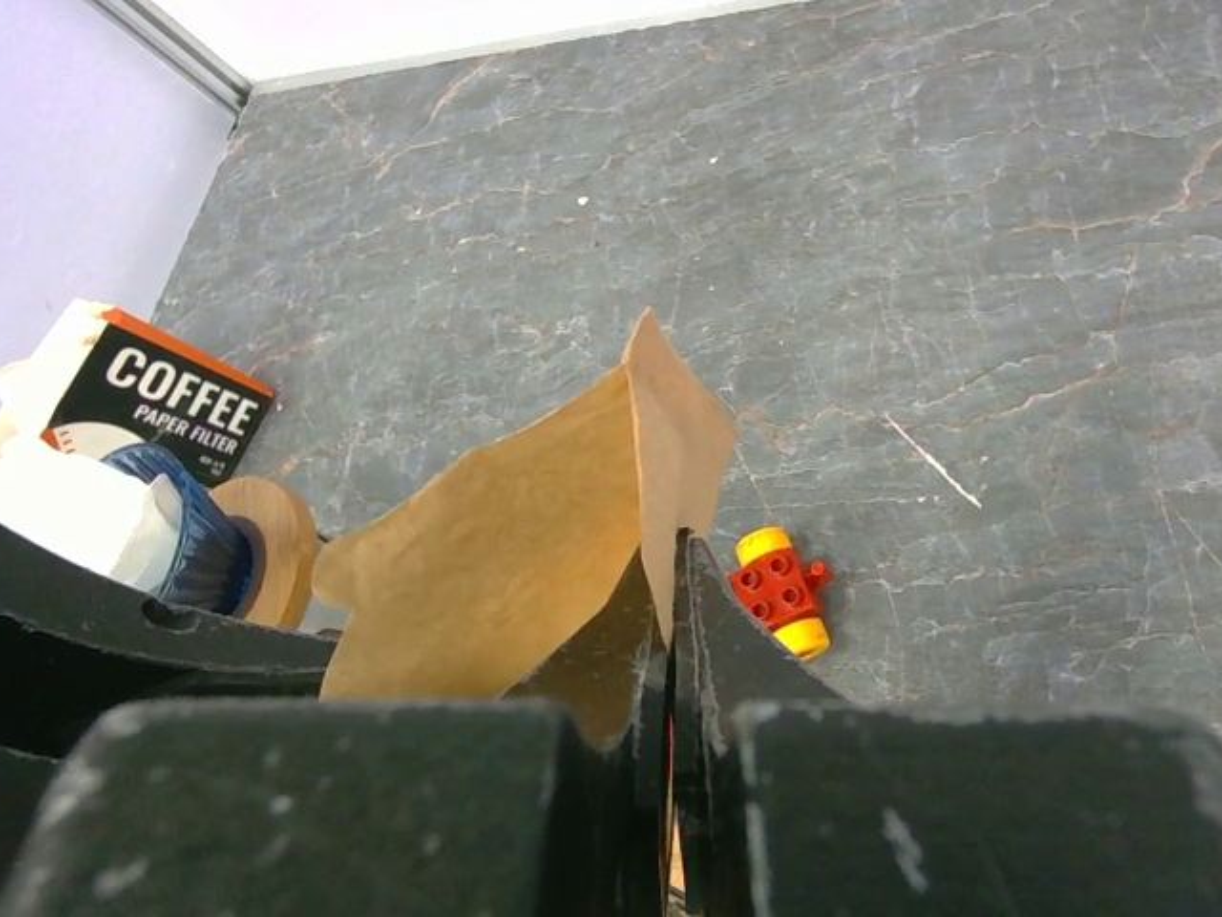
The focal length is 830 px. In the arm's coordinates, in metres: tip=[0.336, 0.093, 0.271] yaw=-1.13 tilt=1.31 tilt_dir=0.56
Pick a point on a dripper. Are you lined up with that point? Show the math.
Dripper: at (210, 543)
Where the gripper would land if lowered straight down: (923, 706)
Error right in the picture ≈ -0.254 m
Error up in the picture ≈ 0.059 m
Picture right, in the arm's axes = (cos(yaw), sin(yaw)) = (cos(-1.13), sin(-1.13)) = (0.427, -0.904)
Picture up, in the arm's axes = (-sin(yaw), cos(yaw)) = (0.904, 0.427)
Move = error right · picture right + error up · picture up = -0.254 · (0.427, -0.904) + 0.059 · (0.904, 0.427) = (-0.055, 0.255) m
New position = tip + move = (0.336, 0.093) + (-0.055, 0.255) = (0.281, 0.348) m
Length of the move = √((-0.055)² + 0.255²) = 0.261 m
Lined up (within 0.02 m)? 0.261 ≥ 0.02, so no
